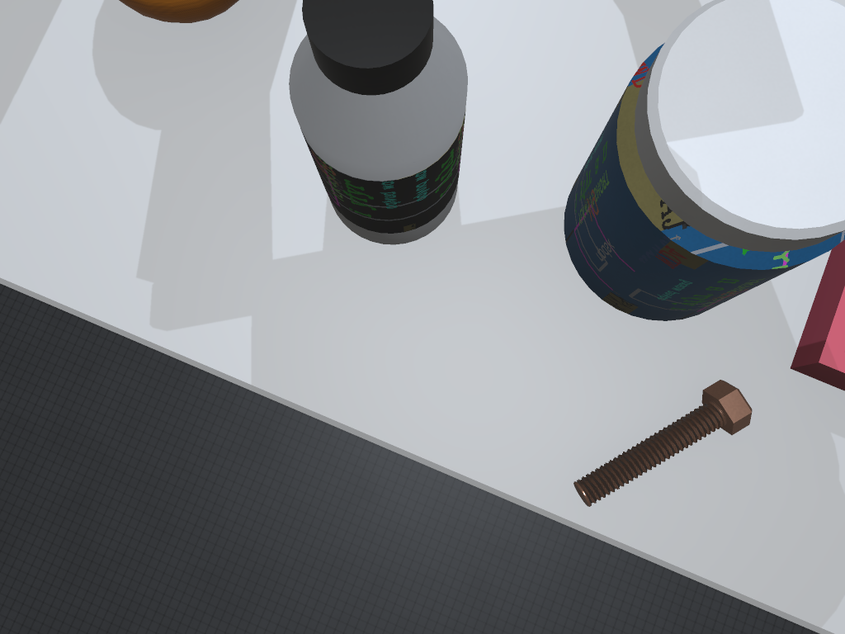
Between the spot at pixel <514, 614> and the bottle at pixel <382, 113>, the nearer to the camera turns out to be the bottle at pixel <382, 113>.
Relative to the camera, the jar at pixel <717, 161> sits at a depth of 171 mm.
Of the spot at pixel <305, 69> and the bolt at pixel <669, 441>, the camera is closer to the spot at pixel <305, 69>.
Comparing the spot at pixel <831, 96> with the spot at pixel <490, 215>, the nearer to the camera is the spot at pixel <831, 96>.
